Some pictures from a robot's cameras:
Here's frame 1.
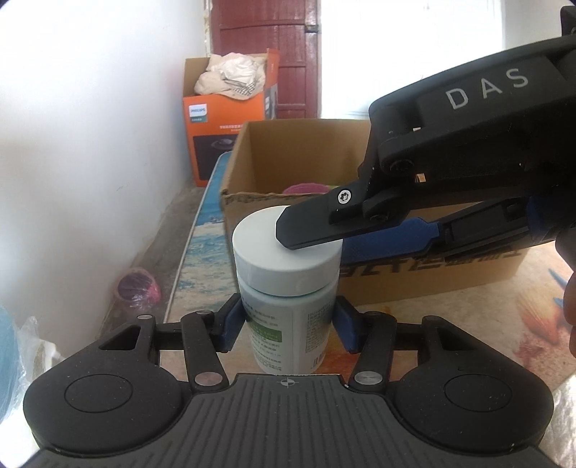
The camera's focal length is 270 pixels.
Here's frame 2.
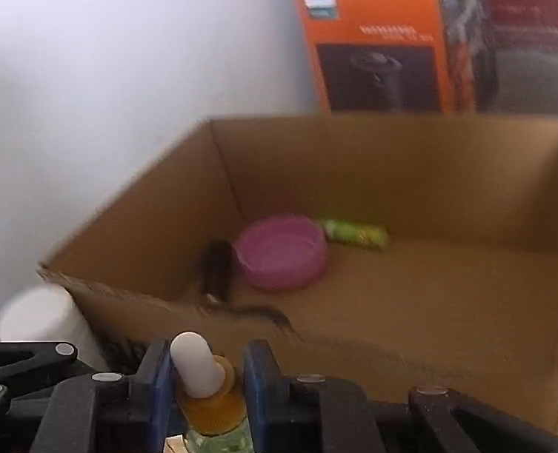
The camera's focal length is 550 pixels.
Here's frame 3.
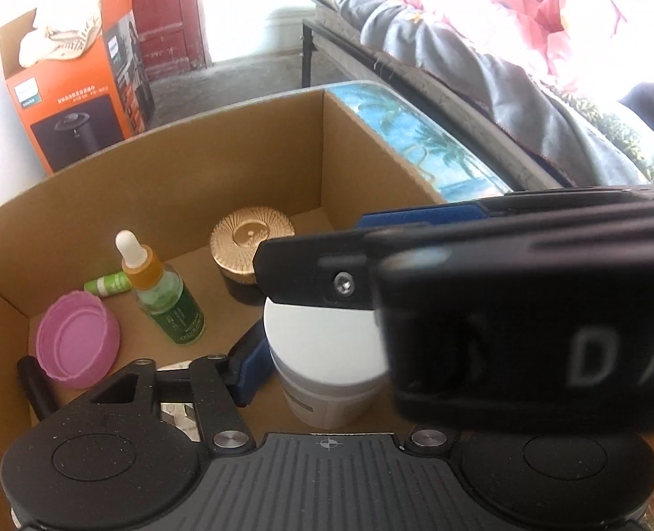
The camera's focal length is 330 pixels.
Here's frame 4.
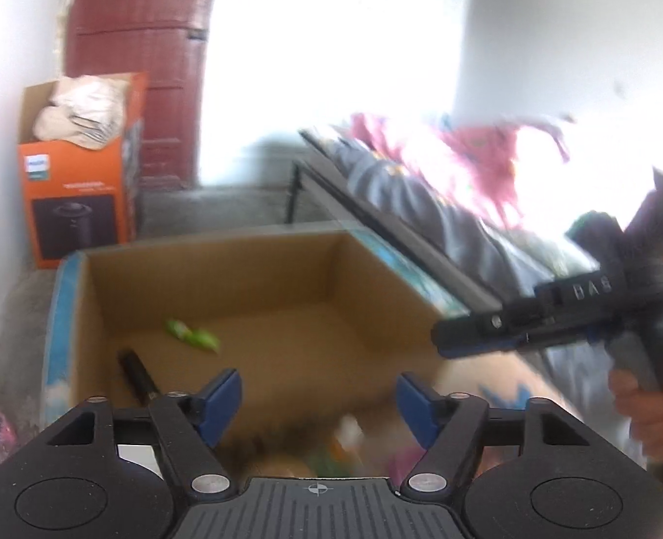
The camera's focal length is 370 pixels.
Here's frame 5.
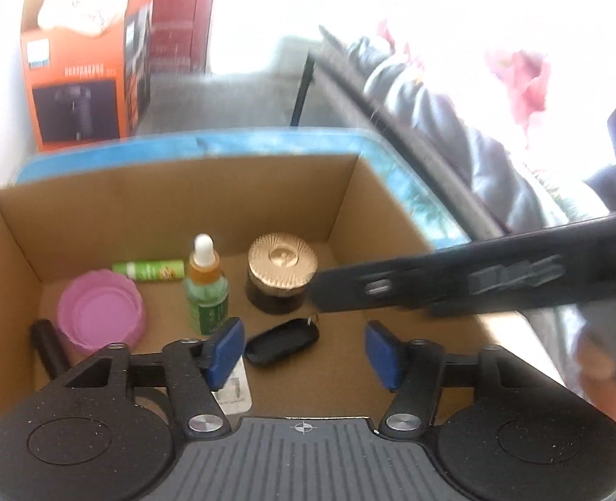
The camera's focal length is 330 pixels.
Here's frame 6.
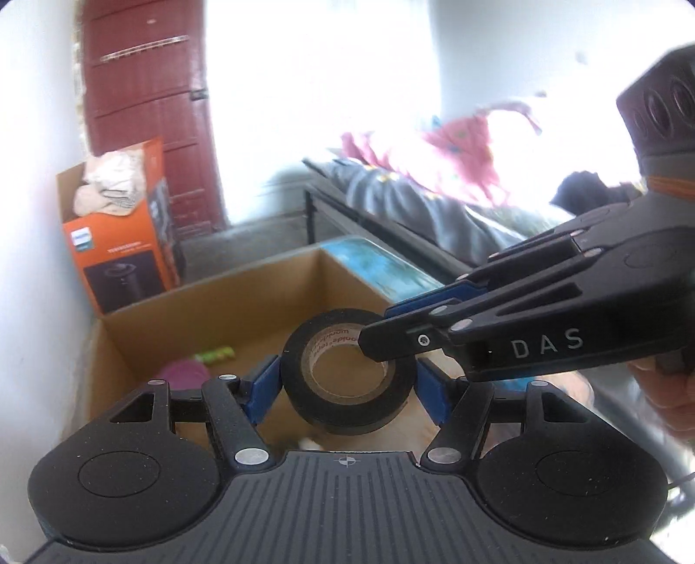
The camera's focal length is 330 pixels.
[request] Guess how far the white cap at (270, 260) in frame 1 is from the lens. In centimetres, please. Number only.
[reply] 10.0
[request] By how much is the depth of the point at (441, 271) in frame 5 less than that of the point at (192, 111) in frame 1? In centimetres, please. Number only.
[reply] 108.1
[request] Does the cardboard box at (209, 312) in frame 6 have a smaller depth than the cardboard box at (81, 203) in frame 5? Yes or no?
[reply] No.
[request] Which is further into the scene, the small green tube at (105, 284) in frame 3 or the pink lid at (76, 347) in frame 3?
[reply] small green tube
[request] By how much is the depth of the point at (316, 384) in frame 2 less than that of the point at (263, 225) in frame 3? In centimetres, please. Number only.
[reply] 11.4
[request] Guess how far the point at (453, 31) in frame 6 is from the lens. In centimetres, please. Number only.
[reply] 180.8
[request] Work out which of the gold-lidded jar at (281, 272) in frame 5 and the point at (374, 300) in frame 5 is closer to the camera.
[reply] point at (374, 300) in frame 5
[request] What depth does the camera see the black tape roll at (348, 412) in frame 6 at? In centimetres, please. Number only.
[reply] 13.3
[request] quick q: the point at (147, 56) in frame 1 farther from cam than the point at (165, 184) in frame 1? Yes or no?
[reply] No.
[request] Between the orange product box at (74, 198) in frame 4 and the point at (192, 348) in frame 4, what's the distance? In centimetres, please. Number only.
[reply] 105.8
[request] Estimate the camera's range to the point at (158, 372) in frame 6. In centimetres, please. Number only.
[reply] 36.2
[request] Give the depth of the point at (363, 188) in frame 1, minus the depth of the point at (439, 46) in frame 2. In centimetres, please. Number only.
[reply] -116.3
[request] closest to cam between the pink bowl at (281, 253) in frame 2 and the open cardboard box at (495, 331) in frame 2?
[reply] open cardboard box
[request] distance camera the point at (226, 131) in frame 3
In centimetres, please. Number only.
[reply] 18.8
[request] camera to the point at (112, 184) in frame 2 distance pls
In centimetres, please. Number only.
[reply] 108.7
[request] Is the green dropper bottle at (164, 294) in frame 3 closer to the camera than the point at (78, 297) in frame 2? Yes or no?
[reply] Yes.
